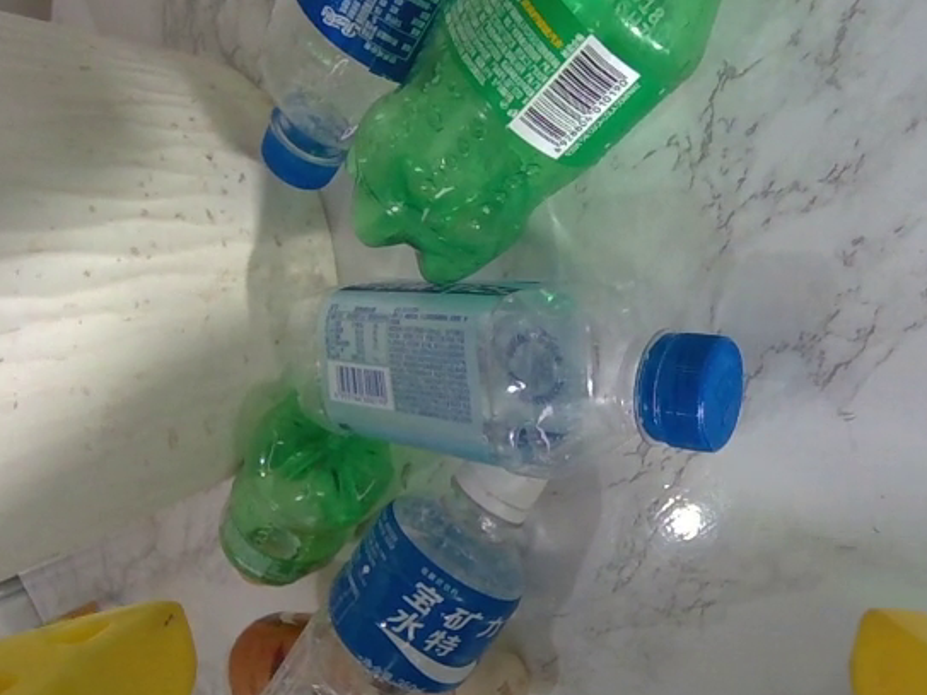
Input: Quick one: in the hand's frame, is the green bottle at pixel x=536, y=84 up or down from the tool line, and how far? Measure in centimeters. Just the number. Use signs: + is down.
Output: -6.9
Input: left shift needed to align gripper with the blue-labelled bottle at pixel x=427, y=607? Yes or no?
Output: Yes.
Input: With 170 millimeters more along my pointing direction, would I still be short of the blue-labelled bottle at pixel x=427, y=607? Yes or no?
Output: No.
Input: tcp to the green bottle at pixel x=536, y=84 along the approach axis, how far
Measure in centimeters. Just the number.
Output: 11.0
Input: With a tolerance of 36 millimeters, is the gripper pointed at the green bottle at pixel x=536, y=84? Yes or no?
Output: No.
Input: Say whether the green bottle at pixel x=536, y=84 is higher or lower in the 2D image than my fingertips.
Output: Higher.
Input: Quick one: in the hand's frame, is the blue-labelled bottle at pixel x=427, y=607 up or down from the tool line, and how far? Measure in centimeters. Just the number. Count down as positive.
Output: 9.4
